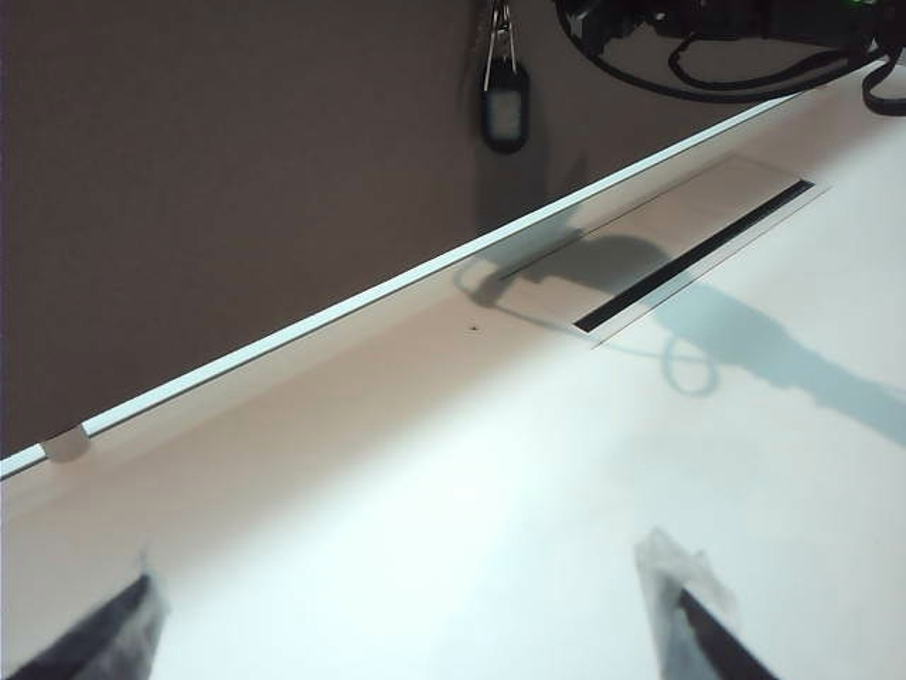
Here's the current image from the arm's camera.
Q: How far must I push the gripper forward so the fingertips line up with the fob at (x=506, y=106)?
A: 43.8 cm
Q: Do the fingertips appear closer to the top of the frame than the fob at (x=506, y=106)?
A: no
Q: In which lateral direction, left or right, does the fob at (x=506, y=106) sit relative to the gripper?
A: right
